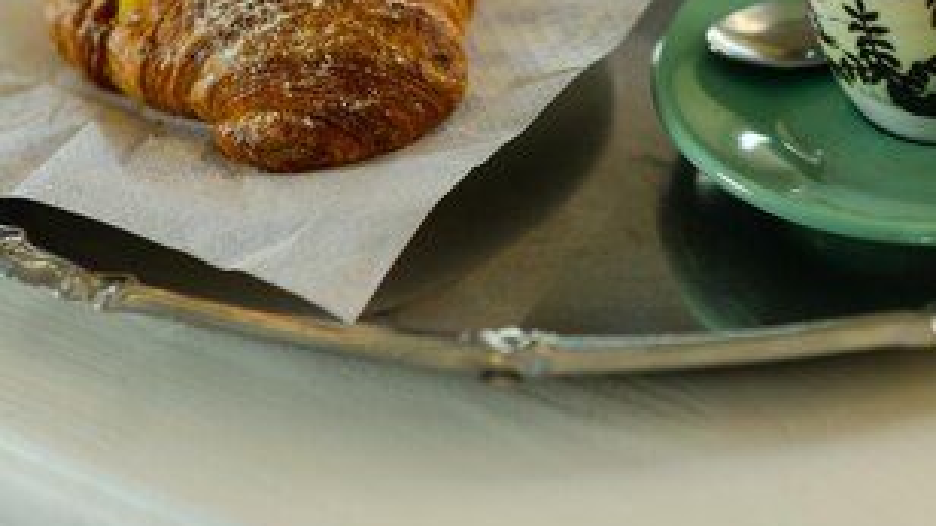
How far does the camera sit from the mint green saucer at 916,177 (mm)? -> 791
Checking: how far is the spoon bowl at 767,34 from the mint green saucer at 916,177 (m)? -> 0.056
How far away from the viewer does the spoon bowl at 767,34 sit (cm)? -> 83.2
